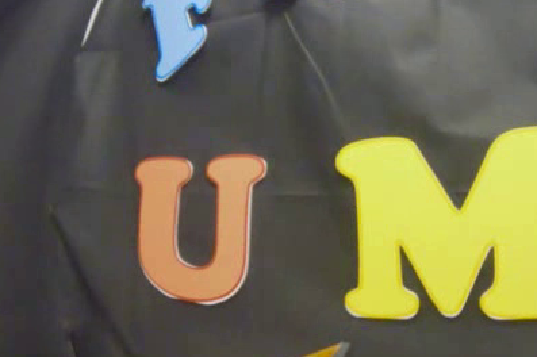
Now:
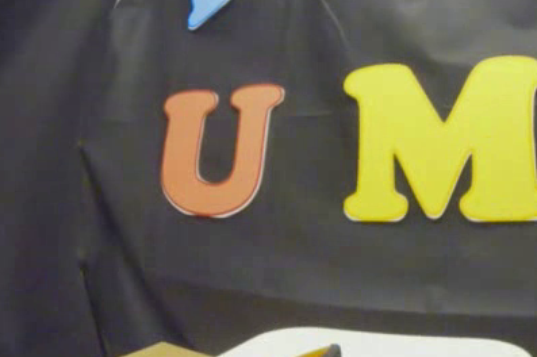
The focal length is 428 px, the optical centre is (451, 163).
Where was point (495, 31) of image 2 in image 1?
[515, 91]
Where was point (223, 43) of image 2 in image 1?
[195, 100]
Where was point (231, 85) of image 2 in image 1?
[207, 154]
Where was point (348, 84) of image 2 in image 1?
[341, 162]
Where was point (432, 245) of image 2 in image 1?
[448, 341]
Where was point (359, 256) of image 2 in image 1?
[365, 352]
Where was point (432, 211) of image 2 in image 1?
[447, 309]
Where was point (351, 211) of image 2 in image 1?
[353, 307]
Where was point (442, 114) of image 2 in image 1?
[456, 199]
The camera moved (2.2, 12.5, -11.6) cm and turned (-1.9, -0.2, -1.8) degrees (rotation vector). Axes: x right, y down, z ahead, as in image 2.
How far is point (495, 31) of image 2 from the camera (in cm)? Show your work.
In image 1: (515, 91)
Lens distortion: too large to triangulate
Estimated depth ≈ 71.1 cm
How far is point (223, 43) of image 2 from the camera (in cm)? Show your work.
In image 1: (195, 100)
Lens distortion: too large to triangulate
Estimated depth ≈ 80.6 cm
